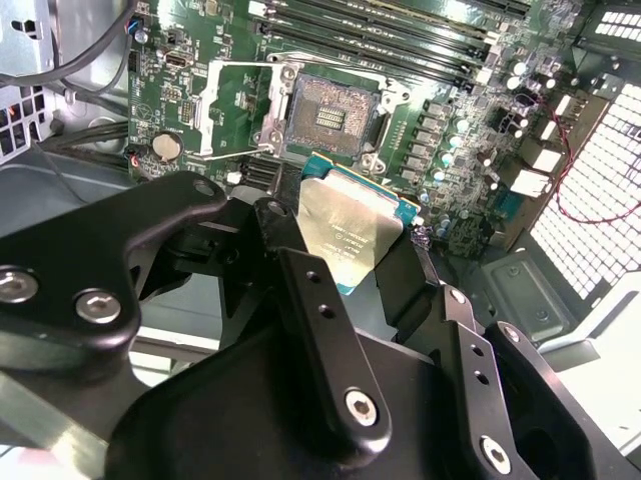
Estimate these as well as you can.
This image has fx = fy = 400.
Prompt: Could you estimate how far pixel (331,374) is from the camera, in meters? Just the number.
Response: 0.07

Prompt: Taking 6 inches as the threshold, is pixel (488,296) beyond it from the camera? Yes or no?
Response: yes

